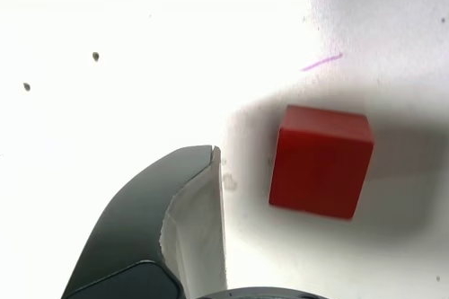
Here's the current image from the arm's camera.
**Question:** Is the red cube more than 0.1 meters wide, edge to edge?
**Answer:** No.

